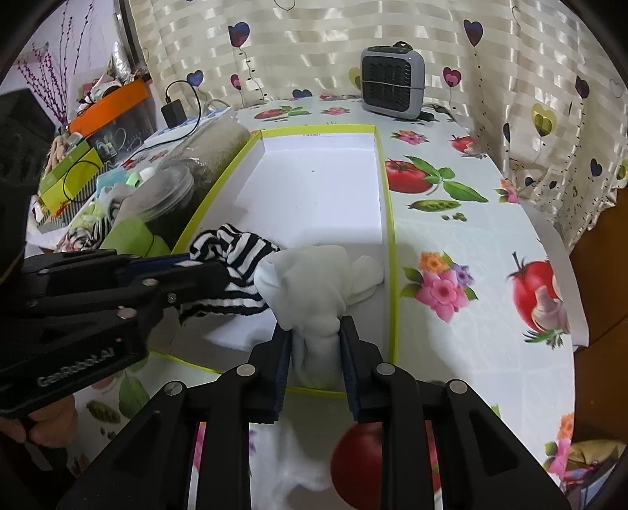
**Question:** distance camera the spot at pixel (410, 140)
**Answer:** about 11.5 inches

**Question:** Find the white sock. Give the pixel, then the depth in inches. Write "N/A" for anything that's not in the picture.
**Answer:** (318, 283), 4.1 inches

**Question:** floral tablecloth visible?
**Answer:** yes

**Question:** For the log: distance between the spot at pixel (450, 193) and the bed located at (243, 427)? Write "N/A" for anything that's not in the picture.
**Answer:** N/A

